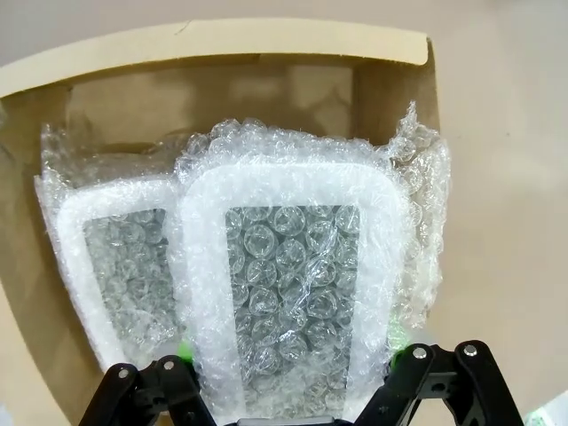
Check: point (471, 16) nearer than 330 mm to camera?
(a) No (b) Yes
b
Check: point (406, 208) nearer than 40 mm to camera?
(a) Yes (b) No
b
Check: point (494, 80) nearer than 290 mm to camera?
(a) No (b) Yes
b
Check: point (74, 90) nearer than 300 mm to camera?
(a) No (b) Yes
b
